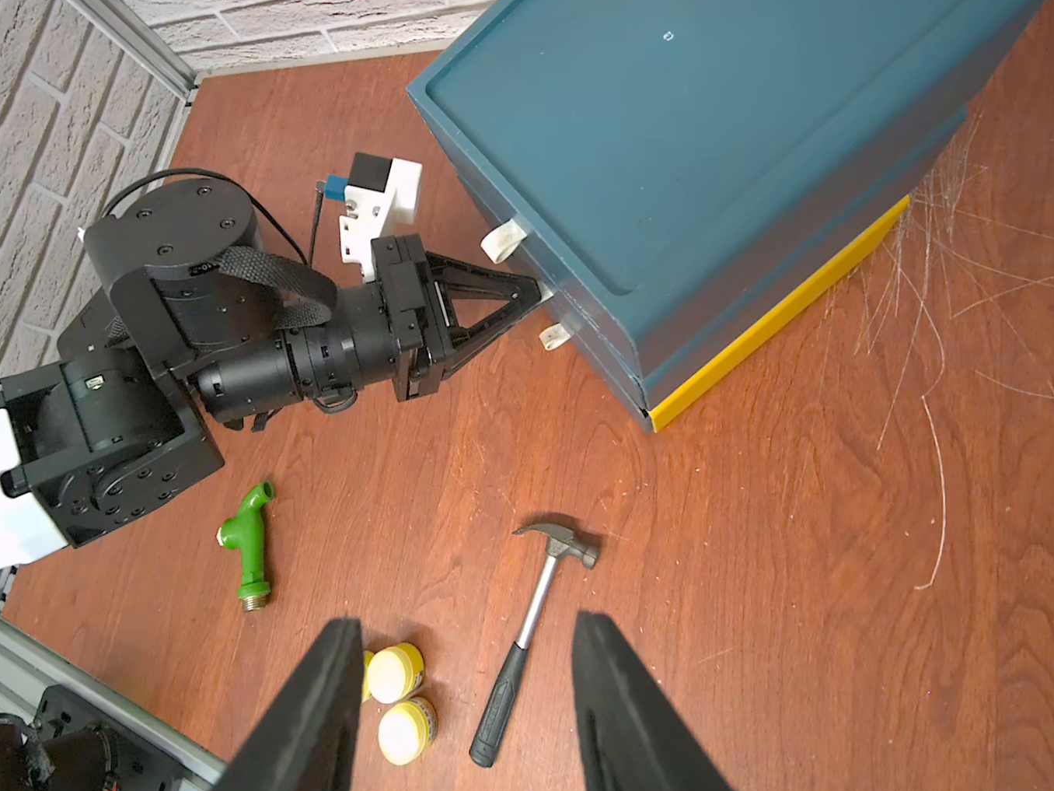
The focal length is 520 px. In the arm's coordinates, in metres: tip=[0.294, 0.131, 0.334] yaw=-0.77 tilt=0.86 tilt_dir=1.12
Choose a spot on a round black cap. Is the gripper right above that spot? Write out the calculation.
Round black cap: at (186, 225)
Spot straight below the gripper: (624, 574)
Gap right in the image ≈ -0.151 m
Gap up in the image ≈ 0.142 m
Image right, in the arm's axes = (cos(yaw), sin(yaw)) = (cos(-0.77), sin(-0.77)) = (0.718, -0.696)
Image up, in the arm's axes = (-sin(yaw), cos(yaw)) = (0.696, 0.718)
Move = gap right * image right + gap up * image up = -0.151 * (0.718, -0.696) + 0.142 * (0.696, 0.718) = (-0.010, 0.207) m
New position = tip + move = (0.294, 0.131) + (-0.010, 0.207) = (0.284, 0.338) m
Distance to move = sqrt((-0.010)^2 + 0.207^2) = 0.207 m
Lined up (within 0.02 m)? 0.207 >= 0.02, so no
